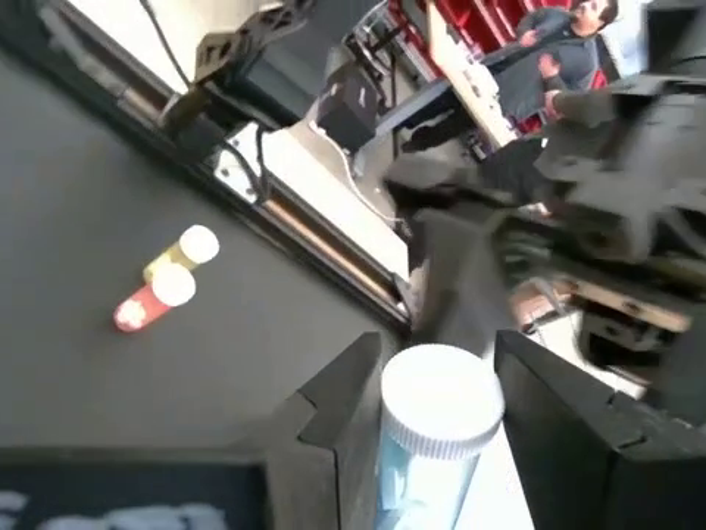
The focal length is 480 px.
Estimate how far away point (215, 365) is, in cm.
39.7
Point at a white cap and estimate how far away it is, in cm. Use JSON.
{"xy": [441, 392], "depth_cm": 9.7}
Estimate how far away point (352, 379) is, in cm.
7.8
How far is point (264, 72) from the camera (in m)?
0.389
